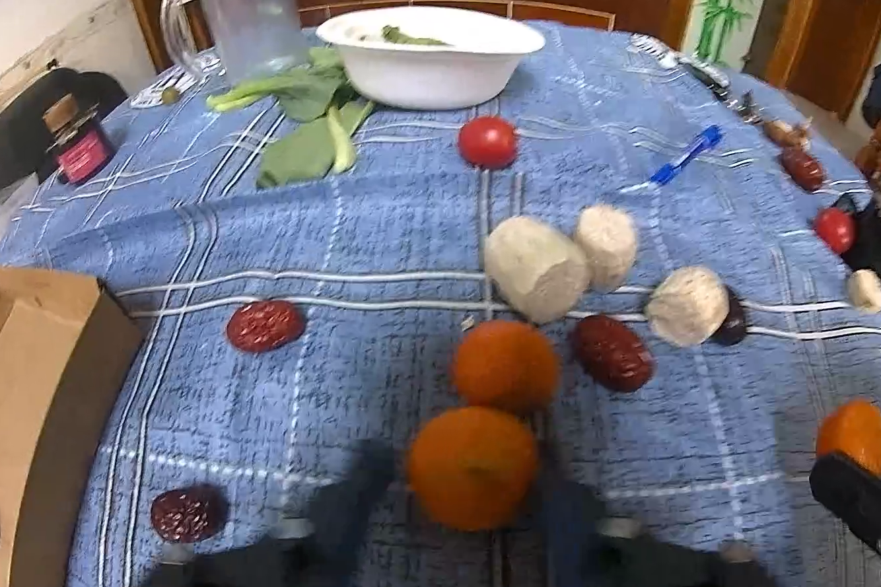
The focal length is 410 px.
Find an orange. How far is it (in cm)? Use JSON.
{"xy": [471, 466], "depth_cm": 9.9}
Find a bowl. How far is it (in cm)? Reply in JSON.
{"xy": [430, 57], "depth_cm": 18.4}
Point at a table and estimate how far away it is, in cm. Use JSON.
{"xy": [391, 243], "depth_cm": 17.4}
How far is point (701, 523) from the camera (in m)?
0.11
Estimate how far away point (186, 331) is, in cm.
15.0
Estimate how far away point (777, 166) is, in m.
0.23
